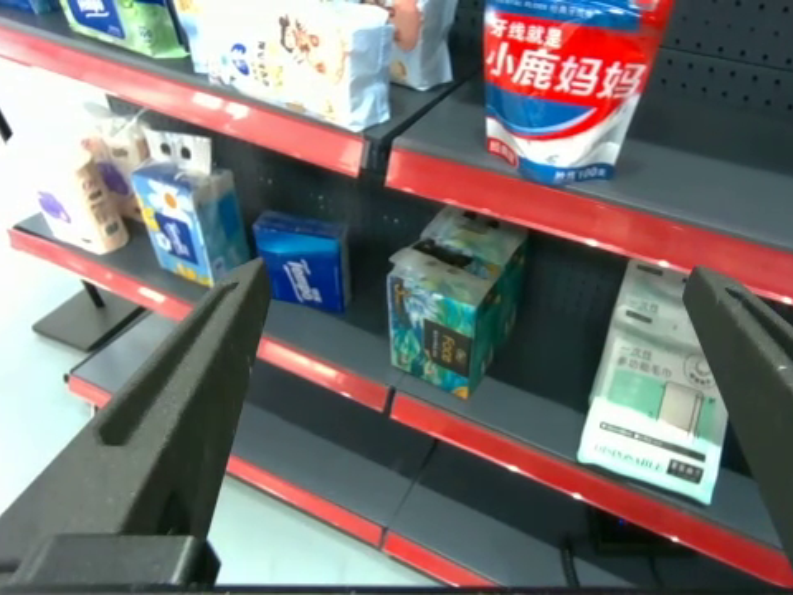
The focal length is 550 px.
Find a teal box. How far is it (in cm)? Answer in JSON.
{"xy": [189, 205], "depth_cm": 80.5}
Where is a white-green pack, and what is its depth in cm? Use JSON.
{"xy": [656, 427], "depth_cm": 71.3}
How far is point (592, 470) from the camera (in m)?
0.713
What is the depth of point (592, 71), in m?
0.442
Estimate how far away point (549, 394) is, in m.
0.812
